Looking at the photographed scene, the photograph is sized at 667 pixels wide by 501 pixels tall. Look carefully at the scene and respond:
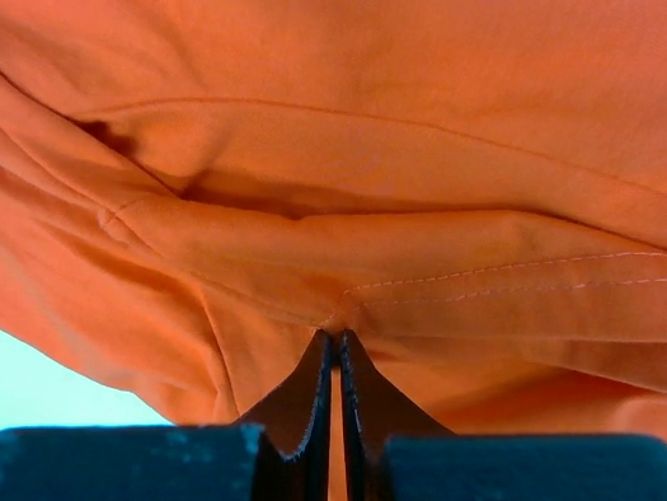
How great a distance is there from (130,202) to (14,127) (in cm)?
3.5

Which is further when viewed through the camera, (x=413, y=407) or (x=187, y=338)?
(x=187, y=338)

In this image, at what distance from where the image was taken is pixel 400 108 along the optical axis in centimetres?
12.0

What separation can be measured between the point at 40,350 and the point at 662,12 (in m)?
0.21

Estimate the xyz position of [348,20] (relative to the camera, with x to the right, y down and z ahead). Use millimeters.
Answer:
(3, -50, 111)

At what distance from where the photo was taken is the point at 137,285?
155 mm

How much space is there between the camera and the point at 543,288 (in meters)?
0.13

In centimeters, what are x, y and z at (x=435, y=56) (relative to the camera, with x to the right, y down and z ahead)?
(2.3, -4.3, 11.2)

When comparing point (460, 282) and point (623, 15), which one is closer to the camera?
point (623, 15)

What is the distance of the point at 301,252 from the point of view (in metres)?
0.14

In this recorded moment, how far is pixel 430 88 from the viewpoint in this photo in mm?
116

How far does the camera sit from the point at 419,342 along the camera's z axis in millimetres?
144

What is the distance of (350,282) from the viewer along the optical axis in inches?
5.59

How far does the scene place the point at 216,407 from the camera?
178mm

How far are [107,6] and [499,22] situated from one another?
89 millimetres

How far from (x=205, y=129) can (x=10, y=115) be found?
0.05 m

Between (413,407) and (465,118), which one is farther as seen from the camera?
(465,118)

